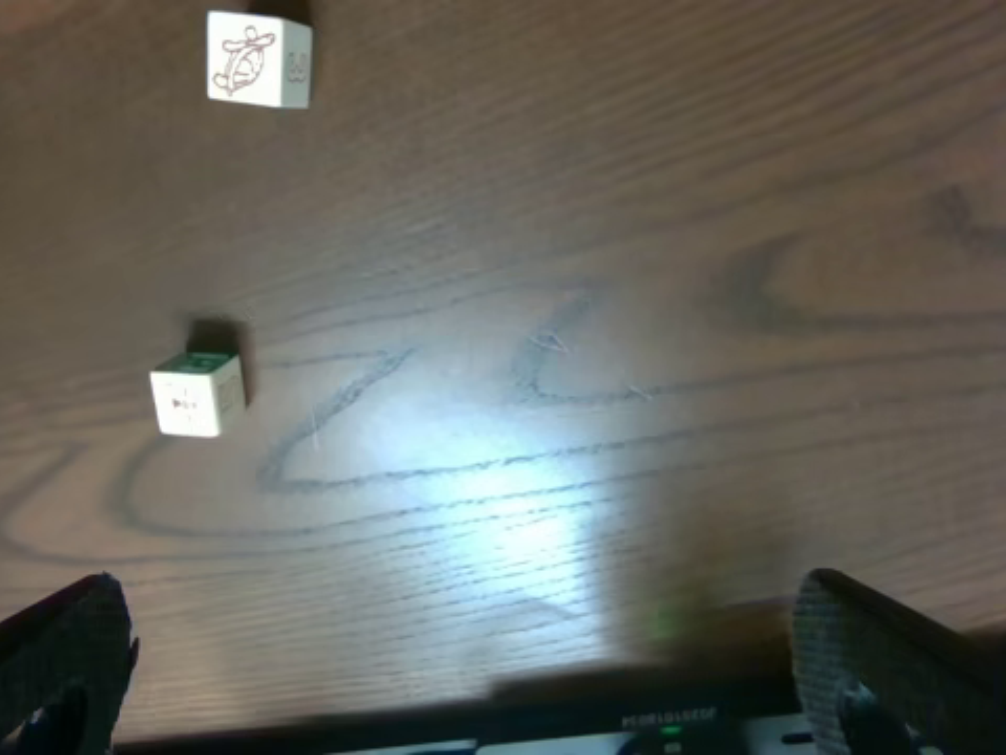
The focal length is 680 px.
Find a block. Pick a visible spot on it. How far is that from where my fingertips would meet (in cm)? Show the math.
Where the fingertips would meet: pixel (449, 624), depth ≈ 9.5 cm
Block: pixel (258, 45), depth ≈ 24.4 cm
Ahead = object depth - fingertip depth = 24.4 - 9.5 = 14.9 cm
Right of the fingertips ≈ -6.9 cm
Down from the fingertips ≈ -15.4 cm
Straight-line distance = √(ahead² + right² + down²) = √(14.9² + (-6.9)² + (-15.4)²) = 22.5 cm
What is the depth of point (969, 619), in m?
0.298
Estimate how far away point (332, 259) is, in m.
0.298
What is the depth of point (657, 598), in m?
0.325
